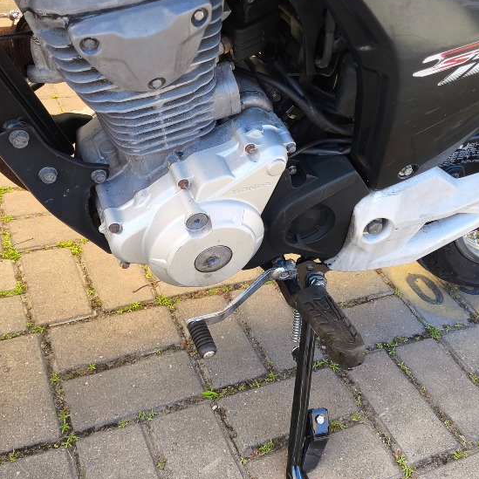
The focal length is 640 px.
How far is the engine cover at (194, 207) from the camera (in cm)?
72.9
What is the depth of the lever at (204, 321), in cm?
78.3
